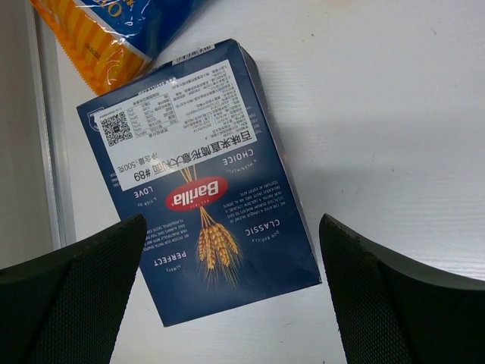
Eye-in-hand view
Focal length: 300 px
**how much further forward from fingertips to the box at pixel (184, 145)
(Unit: cm) Just the number.**
8

**What left-right shift would put the TCP in line with the box at pixel (184, 145) (cm)?**
left: 4

